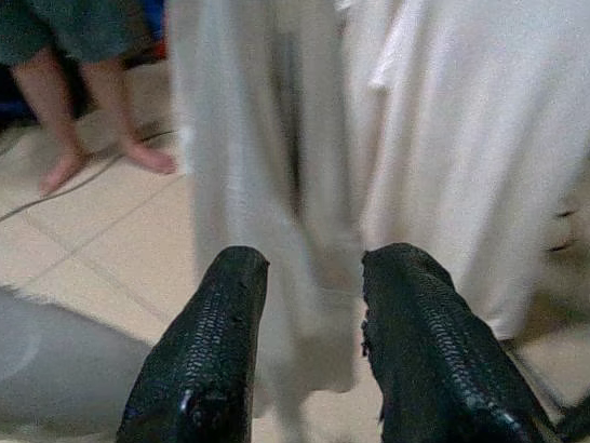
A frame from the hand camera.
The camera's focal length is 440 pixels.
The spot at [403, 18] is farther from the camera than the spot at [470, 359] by 633 millimetres.
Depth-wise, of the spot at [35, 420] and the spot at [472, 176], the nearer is the spot at [35, 420].
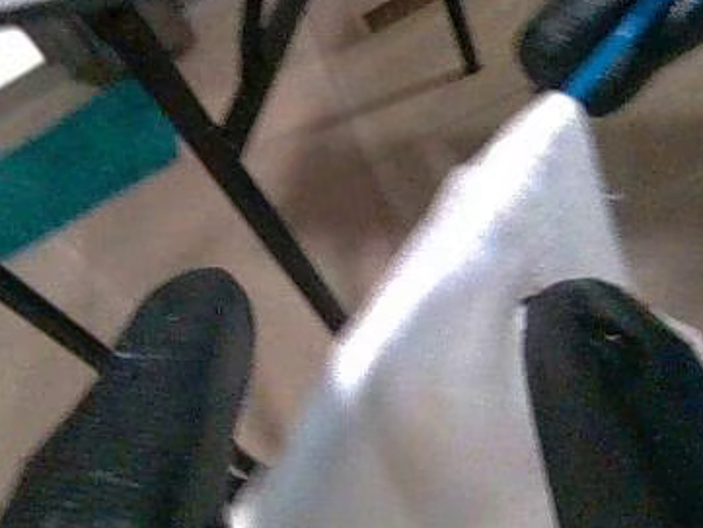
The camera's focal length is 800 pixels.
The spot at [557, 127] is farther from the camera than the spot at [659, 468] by 59 millimetres.
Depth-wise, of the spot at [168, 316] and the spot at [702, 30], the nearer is the spot at [168, 316].
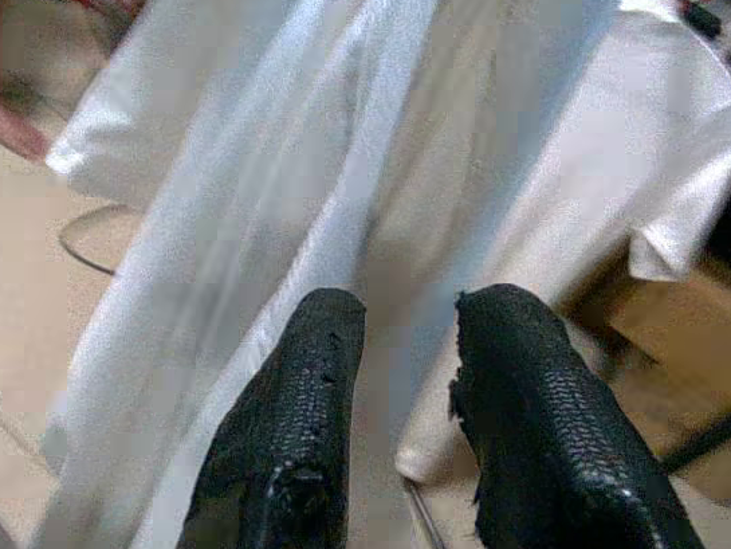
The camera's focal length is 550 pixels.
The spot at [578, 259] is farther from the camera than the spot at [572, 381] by 651 millimetres.
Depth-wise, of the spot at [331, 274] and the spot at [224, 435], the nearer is the spot at [224, 435].
